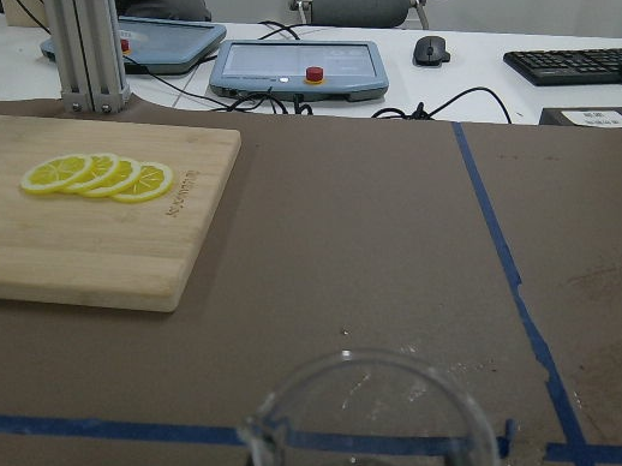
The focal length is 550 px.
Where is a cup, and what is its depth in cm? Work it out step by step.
Position in the image: (354, 408)
Edge pixels: (258, 408), (479, 408)
Size in the image = 479 − 258 = 221 px
True size ≈ 12.2 cm
Depth = focal length × true size / size in the image = 550 × 12.2 / 221 = 30.4 cm
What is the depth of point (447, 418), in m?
0.309
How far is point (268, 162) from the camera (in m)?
0.543
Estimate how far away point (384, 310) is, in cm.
38.0
